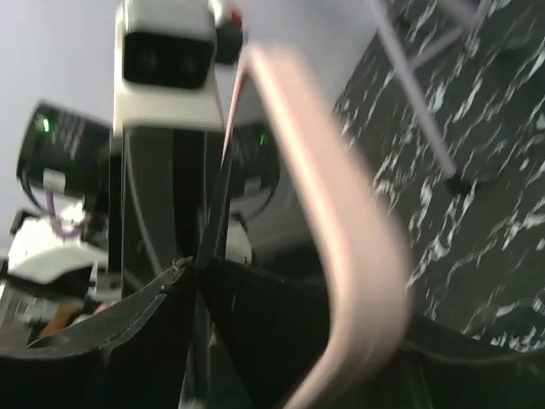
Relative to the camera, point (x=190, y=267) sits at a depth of 132 mm.
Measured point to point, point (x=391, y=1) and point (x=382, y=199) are 381 mm apart.
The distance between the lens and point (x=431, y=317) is 460 mm.
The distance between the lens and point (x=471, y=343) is 72 mm.
